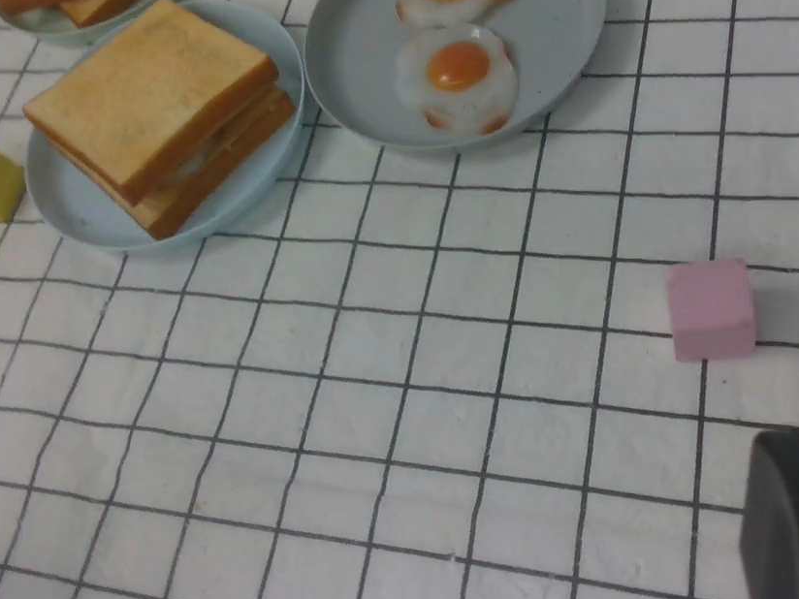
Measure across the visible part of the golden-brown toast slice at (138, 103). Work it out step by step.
Real size ≈ 11.3 cm
Edges: (78, 157), (221, 30)
Size in the image = √((221 − 78)² + (157 − 30)²) = 191 px
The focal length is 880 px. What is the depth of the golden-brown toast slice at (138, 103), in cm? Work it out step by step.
Depth = focal length × real size ÷ size in the image = 880 × 11.3 ÷ 191 = 52.1 cm
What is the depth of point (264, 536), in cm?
42.2
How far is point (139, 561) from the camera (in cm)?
43.2
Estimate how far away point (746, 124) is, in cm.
46.3
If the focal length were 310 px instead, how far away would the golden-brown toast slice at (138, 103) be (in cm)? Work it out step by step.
Depth = focal length × real size ÷ size in the image = 310 × 11.3 ÷ 191 = 18.3 cm
